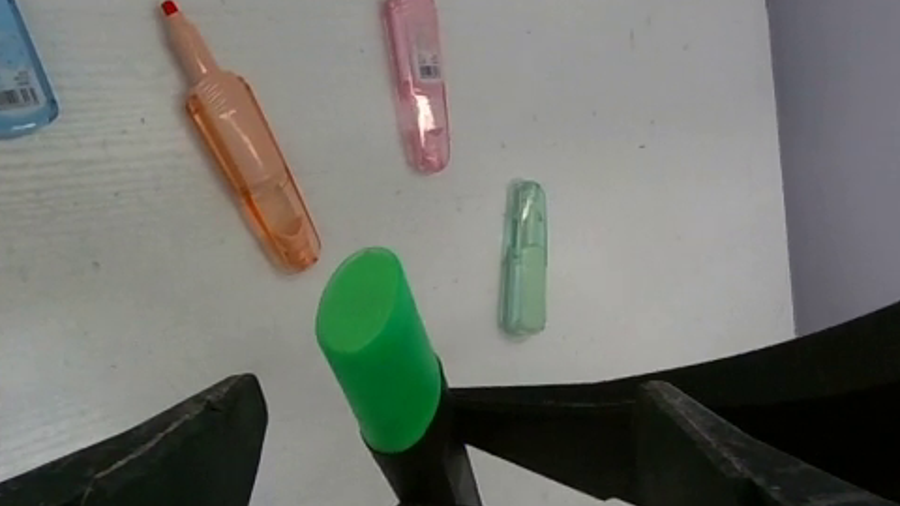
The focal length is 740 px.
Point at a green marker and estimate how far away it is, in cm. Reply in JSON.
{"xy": [370, 332], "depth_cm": 12.6}
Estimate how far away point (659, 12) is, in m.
0.497
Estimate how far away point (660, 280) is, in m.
0.511
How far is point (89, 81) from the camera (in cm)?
26.9
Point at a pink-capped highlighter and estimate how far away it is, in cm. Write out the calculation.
Pixel: (413, 25)
Endpoints: (390, 52), (439, 45)
Size in the image = √((439 - 390)² + (52 - 45)²) = 49 px
Real size ≈ 2.4 cm
Distance from the camera = focal length × real size / size in the image = 740 × 2.4 / 49 = 36.2 cm
